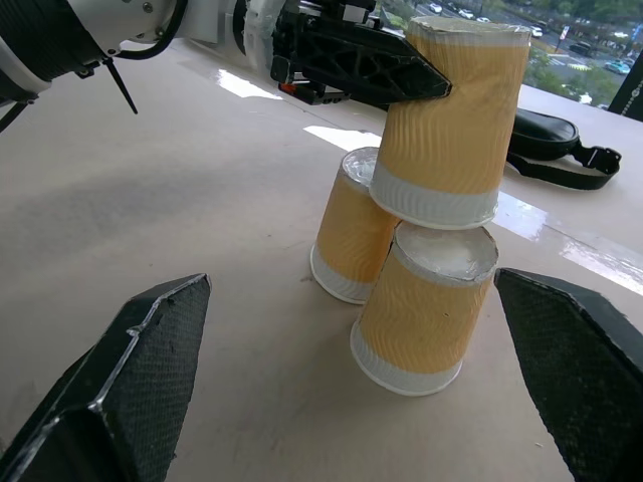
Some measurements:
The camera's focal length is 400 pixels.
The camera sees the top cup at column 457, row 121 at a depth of 16.8 centimeters.
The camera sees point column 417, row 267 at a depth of 18.5 centimeters.
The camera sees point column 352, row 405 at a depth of 20.9 centimeters.
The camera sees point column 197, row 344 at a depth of 9.2 centimeters.
